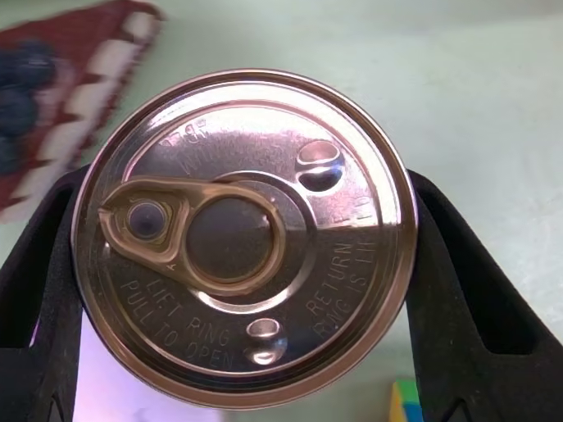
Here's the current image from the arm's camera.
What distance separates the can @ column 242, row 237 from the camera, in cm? Its depth is about 9.6 centimetres.
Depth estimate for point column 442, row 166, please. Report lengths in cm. Close to 20.8 centimetres.
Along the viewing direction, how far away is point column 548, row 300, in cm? Its depth is about 21.3 centimetres.
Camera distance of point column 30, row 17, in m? 0.205 metres or so.
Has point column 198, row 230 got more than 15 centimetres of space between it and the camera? no
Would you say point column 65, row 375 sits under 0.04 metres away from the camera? no
